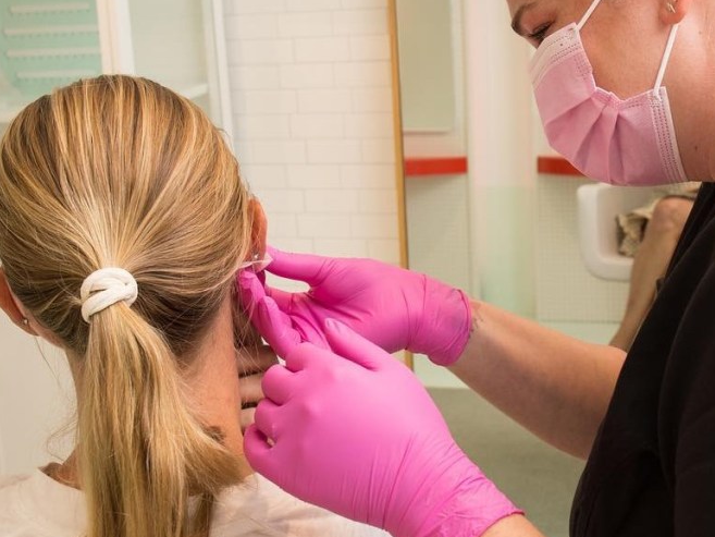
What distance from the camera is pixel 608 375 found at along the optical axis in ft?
5.01

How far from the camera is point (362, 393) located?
3.67ft

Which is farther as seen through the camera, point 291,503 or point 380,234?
point 380,234

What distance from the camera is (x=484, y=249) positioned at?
2728 mm

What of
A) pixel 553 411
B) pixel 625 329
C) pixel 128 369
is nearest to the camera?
pixel 128 369

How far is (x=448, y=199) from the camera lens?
271cm

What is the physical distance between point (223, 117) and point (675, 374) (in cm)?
195

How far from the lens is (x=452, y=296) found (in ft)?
5.06

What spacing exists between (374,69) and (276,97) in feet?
0.88

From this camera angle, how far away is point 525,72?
2548mm

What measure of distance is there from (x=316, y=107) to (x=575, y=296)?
0.79m

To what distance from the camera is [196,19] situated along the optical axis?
2716mm

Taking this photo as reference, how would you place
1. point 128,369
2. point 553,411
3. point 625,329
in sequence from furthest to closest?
point 625,329
point 553,411
point 128,369

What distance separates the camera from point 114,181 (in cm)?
109

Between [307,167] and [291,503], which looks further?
[307,167]

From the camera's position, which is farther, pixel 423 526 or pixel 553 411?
pixel 553 411

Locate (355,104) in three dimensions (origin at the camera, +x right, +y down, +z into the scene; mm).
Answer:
(-5, -403, 2713)

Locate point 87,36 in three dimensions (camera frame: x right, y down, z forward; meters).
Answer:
(-0.63, -0.54, 2.61)

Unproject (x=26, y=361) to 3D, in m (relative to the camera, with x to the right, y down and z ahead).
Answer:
(-0.79, 0.22, 2.67)

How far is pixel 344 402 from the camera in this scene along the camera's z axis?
3.64ft

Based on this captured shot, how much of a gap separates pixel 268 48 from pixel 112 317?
71.1 inches

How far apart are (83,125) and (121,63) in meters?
1.42

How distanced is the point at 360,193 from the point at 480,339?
1.27m
